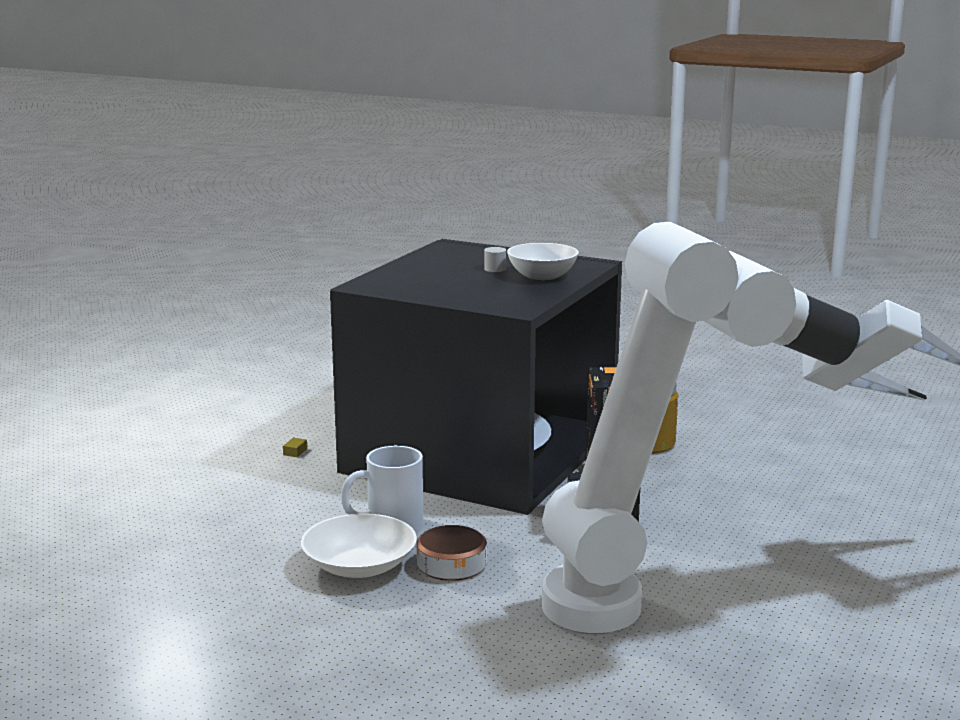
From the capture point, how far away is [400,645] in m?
1.401

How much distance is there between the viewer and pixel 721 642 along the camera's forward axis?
4.616 ft

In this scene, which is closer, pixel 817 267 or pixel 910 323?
pixel 910 323

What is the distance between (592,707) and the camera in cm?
129.3

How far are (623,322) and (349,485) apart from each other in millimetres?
993

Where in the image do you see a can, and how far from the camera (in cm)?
(451, 552), 152.8 cm

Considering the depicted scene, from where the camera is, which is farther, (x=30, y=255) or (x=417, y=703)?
(x=30, y=255)

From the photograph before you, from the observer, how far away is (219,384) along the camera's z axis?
2.160 m

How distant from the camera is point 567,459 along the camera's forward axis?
1.833 metres

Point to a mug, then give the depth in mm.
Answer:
[391,485], 1613 mm

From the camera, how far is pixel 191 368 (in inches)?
87.98

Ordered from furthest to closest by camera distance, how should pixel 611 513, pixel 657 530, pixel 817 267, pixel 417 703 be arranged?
1. pixel 817 267
2. pixel 657 530
3. pixel 611 513
4. pixel 417 703

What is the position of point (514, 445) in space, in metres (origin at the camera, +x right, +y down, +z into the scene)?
(0.045, 0.111, 1.676)

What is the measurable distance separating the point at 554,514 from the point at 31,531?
69.3cm

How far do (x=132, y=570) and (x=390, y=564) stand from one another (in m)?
0.317

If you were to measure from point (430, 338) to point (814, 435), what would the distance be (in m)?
0.646

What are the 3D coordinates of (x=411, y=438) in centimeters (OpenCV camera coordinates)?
(-9.3, 10.6, 174.8)

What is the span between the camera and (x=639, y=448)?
1.385m

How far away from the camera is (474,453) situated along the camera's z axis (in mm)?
1709
